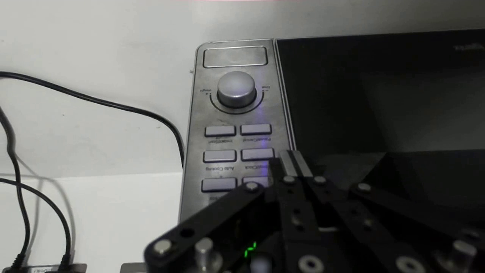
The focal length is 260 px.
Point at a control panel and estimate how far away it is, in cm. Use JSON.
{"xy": [234, 118], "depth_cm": 20.2}
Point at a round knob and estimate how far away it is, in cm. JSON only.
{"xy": [237, 89], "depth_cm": 20.5}
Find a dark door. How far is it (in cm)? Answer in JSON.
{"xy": [341, 95], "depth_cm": 21.4}
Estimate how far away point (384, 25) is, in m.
0.266
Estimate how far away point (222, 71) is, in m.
0.233
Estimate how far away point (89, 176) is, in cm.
52.0
